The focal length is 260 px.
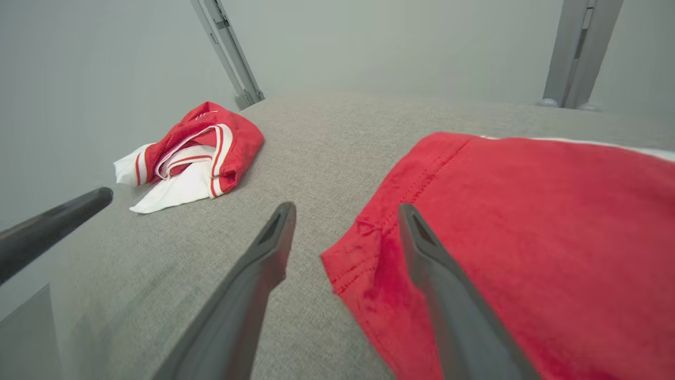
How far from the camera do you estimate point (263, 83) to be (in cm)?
102.6

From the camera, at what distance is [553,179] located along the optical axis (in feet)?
0.360

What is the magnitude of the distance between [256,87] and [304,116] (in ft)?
2.552

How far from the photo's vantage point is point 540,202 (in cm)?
10.5

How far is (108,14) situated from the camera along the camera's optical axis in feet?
2.269

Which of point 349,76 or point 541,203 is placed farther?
point 349,76

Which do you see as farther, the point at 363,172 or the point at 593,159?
the point at 363,172

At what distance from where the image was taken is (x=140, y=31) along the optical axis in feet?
2.483

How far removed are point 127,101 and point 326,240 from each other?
3.021ft

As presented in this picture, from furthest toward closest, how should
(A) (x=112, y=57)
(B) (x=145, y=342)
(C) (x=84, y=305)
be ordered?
(A) (x=112, y=57) > (C) (x=84, y=305) > (B) (x=145, y=342)

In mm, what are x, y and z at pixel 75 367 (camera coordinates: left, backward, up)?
(219, -204, -150)

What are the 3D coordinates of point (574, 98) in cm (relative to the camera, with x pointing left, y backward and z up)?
(-44.2, -46.9, 16.9)

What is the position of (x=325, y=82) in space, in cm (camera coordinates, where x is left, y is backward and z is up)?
(3.6, -82.7, 33.8)

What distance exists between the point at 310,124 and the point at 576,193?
1.002ft

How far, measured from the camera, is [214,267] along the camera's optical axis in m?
0.218

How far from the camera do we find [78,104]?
2.312 ft

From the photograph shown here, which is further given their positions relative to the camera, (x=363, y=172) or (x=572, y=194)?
(x=363, y=172)

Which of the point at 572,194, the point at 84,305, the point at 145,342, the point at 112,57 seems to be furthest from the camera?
the point at 112,57

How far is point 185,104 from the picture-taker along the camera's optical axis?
35.60 inches

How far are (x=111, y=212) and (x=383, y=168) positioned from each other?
1.233ft

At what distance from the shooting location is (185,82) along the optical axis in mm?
887

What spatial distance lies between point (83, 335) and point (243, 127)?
0.890 ft

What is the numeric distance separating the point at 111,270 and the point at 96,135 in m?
0.729
